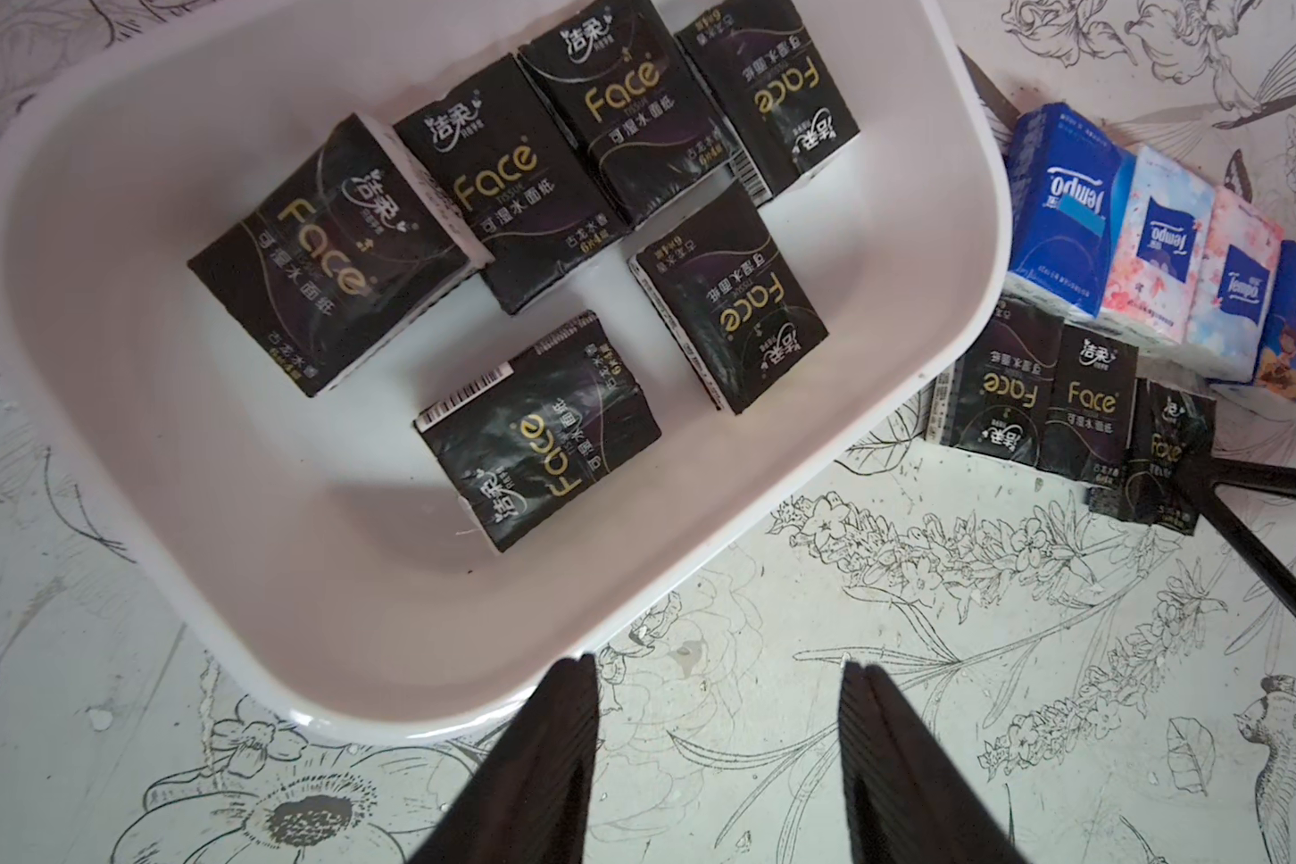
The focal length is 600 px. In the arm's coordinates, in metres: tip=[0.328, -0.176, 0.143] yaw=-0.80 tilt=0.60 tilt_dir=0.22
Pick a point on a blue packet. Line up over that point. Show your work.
Blue packet: pixel (1068, 170)
Going straight down, the gripper lands at: (612, 534)
Offset right in the image ≈ 0.186 m
Offset up in the image ≈ 0.127 m
Image right, in the arm's axes = (cos(yaw), sin(yaw)) = (cos(-0.80), sin(-0.80)) = (0.697, -0.717)
Image up, in the arm's axes = (-sin(yaw), cos(yaw)) = (0.717, 0.697)
Move = offset right · image right + offset up · image up = 0.186 · (0.697, -0.717) + 0.127 · (0.717, 0.697) = (0.221, -0.045) m
Goal = tip + move = (0.328, -0.176) + (0.221, -0.045) = (0.549, -0.221) m
Length of the move = √(0.221² + (-0.045)²) = 0.226 m
Lined up before the move (within 0.02 m)? 0.226 ≥ 0.02, so no
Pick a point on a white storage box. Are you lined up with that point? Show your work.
White storage box: pixel (283, 505)
Going straight down, the gripper lands at: (612, 534)
Offset right in the image ≈ -0.093 m
Offset up in the image ≈ 0.015 m
Image right, in the arm's axes = (cos(yaw), sin(yaw)) = (cos(-0.80), sin(-0.80)) = (0.697, -0.717)
Image up, in the arm's axes = (-sin(yaw), cos(yaw)) = (0.717, 0.697)
Move = offset right · image right + offset up · image up = -0.093 · (0.697, -0.717) + 0.015 · (0.717, 0.697) = (-0.054, 0.077) m
Goal = tip + move = (0.328, -0.176) + (-0.054, 0.077) = (0.274, -0.099) m
Length of the move = √((-0.054)² + 0.077²) = 0.094 m
Lined up (within 0.02 m)? 0.094 ≥ 0.02, so no
